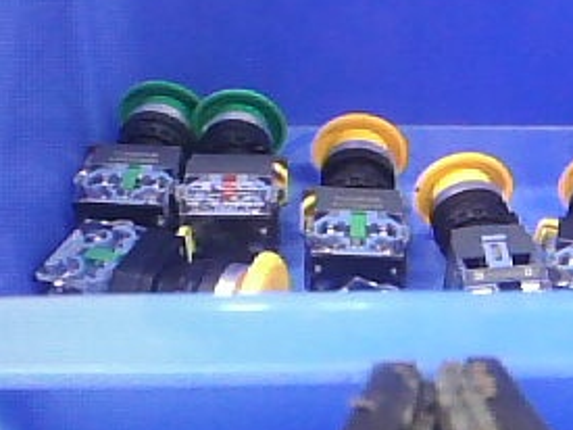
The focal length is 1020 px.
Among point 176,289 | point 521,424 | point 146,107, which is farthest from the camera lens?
point 146,107

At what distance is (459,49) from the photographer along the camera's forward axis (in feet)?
1.43

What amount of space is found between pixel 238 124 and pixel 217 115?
0.43 inches

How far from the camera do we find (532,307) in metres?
0.13

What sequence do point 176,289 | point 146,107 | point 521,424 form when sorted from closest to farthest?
1. point 521,424
2. point 176,289
3. point 146,107

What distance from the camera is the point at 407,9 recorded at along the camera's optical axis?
0.43 meters

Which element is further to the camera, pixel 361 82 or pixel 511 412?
pixel 361 82

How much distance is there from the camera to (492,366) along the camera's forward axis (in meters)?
0.12

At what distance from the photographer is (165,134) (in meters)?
0.42

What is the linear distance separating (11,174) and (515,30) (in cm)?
21.4

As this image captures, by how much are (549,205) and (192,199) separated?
14.6 cm

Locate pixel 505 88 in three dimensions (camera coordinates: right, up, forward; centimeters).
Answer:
(9.6, 5.6, 44.6)

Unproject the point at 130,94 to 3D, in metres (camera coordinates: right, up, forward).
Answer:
(-0.063, 0.049, 0.434)

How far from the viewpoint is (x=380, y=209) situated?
0.37 metres

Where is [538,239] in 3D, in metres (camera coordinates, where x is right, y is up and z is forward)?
(0.092, -0.009, 0.367)

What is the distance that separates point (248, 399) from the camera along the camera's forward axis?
0.14 m

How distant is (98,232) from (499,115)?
188 millimetres

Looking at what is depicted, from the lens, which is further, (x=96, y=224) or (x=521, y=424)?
(x=96, y=224)

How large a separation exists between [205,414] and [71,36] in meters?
0.29

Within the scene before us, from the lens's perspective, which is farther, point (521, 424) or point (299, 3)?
point (299, 3)

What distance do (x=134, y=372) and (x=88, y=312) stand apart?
12 mm

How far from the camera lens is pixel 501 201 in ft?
1.20

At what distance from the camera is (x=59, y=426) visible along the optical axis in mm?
143
